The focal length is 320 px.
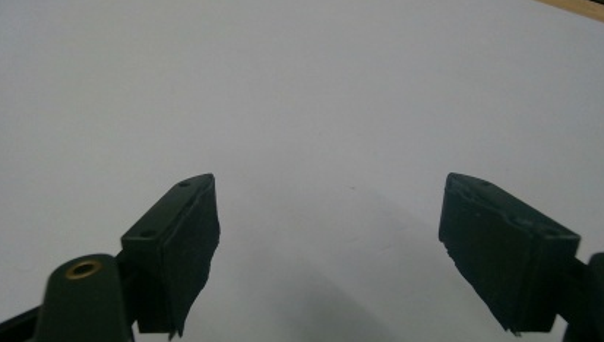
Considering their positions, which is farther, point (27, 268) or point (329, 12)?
point (329, 12)

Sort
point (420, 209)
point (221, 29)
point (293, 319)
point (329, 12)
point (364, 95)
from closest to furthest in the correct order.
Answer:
point (293, 319) → point (420, 209) → point (364, 95) → point (221, 29) → point (329, 12)

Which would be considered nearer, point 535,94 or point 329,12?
point 535,94

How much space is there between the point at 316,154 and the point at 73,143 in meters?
0.137

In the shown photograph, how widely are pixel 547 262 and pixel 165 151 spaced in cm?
17.2

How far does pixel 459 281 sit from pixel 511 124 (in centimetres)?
11.9

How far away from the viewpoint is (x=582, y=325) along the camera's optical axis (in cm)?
6.1

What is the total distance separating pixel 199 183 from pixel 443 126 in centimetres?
16.6

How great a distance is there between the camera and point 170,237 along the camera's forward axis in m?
0.067

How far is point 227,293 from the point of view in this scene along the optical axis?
0.135 meters

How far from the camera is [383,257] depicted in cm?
14.8

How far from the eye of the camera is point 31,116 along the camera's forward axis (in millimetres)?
187

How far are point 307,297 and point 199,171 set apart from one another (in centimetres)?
8.6

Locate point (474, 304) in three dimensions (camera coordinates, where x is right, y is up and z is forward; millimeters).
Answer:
(75, -59, 138)

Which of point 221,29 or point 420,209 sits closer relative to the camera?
point 420,209

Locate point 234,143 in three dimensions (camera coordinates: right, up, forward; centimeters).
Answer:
(-3.9, 1.6, 18.3)

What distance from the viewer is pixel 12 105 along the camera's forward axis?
191mm

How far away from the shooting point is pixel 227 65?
224 mm

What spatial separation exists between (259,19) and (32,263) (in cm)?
22.2

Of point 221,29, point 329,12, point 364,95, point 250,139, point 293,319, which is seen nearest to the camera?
point 293,319

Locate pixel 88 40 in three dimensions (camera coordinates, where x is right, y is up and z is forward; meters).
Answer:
(-0.158, 0.097, 0.232)

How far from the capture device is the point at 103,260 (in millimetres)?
65

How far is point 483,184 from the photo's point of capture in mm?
87
